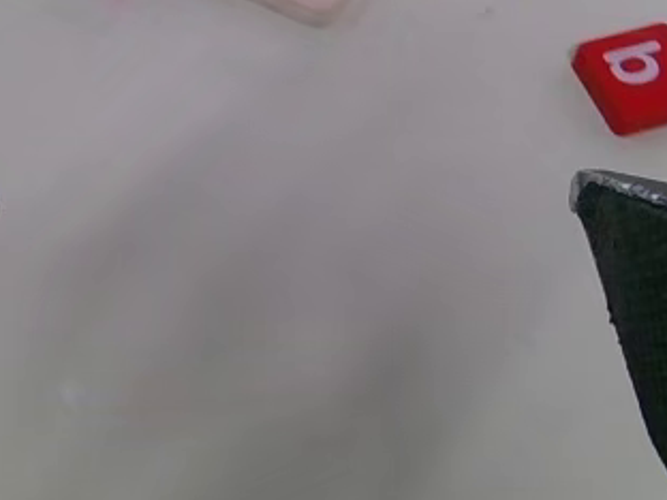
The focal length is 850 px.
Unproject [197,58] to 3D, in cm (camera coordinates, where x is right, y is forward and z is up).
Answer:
(-4.2, 25.5, 5.9)

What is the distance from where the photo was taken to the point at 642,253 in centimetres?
9.4

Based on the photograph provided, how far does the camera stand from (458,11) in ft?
0.887

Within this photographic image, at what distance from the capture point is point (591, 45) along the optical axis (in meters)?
0.255

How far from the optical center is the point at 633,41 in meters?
0.256

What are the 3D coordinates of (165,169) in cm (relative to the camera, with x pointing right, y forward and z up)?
(-4.7, 23.2, 2.2)

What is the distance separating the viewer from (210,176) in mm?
232

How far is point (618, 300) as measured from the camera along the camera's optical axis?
0.331 feet

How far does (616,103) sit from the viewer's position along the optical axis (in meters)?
0.248

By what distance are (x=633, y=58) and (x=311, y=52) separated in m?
0.094

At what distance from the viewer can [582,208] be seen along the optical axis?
0.351 ft

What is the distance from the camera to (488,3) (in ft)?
0.894

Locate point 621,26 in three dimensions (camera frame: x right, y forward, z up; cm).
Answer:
(9.0, 27.1, 7.1)
